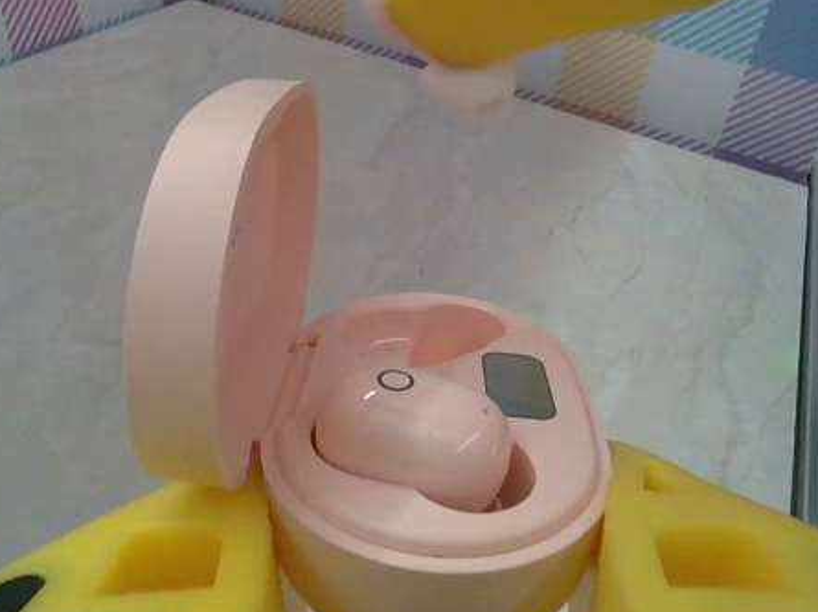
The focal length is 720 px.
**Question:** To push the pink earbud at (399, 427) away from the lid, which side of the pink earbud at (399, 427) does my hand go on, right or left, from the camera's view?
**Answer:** Left

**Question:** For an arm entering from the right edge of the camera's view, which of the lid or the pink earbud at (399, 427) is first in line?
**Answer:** The pink earbud

